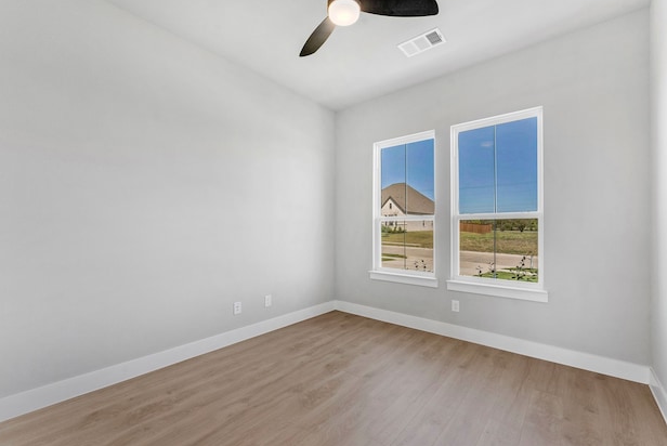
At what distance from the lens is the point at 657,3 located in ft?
6.89

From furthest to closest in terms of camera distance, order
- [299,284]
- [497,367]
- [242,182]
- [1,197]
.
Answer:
1. [299,284]
2. [242,182]
3. [497,367]
4. [1,197]

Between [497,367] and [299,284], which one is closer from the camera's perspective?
[497,367]

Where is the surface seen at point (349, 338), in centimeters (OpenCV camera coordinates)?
(18, 128, 333)

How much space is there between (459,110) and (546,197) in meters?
1.29

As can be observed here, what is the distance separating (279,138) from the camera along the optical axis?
3.69 metres

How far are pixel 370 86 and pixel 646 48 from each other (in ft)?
8.09

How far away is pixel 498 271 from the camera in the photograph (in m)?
3.11

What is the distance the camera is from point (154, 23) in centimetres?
261

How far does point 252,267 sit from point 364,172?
1.99 m

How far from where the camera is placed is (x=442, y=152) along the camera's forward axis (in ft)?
11.3

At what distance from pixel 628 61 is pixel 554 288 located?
6.51ft

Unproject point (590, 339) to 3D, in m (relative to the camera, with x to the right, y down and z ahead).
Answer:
(2.20, 0.99, 2.52)

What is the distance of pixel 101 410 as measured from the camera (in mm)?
2025

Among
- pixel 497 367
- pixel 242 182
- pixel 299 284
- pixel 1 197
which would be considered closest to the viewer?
pixel 1 197

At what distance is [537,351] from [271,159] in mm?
3391

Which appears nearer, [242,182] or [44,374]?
[44,374]

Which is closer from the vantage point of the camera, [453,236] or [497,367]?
[497,367]

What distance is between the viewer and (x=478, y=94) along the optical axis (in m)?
3.17

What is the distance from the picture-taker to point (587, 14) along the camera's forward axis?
7.89 feet

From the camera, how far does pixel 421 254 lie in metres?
3.72

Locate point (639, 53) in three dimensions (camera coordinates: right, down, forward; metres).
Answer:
(2.47, -1.37, 2.36)

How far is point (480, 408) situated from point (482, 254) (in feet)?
5.35
